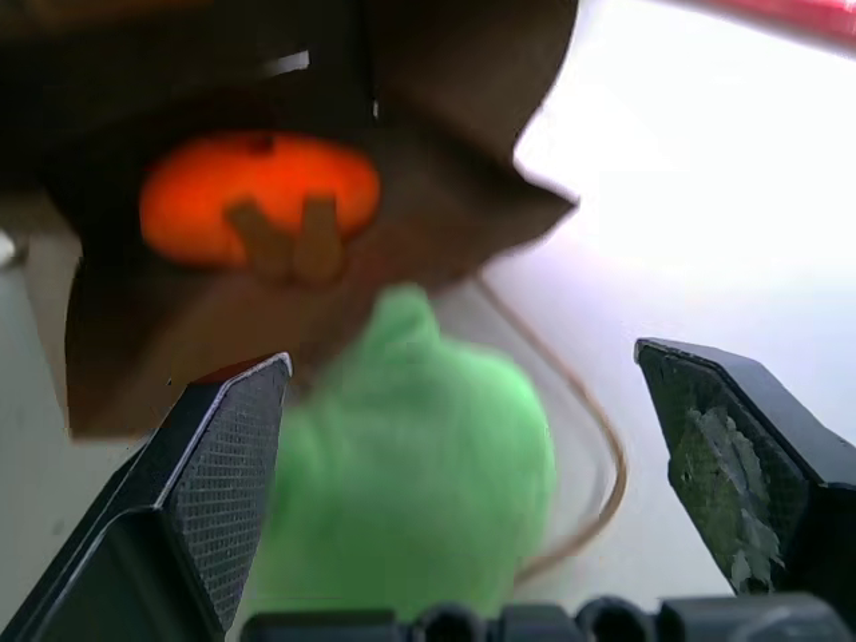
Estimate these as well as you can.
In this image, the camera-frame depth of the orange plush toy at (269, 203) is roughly 20.7 centimeters.
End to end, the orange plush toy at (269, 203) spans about 9.0 centimeters.
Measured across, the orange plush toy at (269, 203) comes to 5.6 centimeters.
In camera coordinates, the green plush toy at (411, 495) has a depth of 12.2 centimeters.
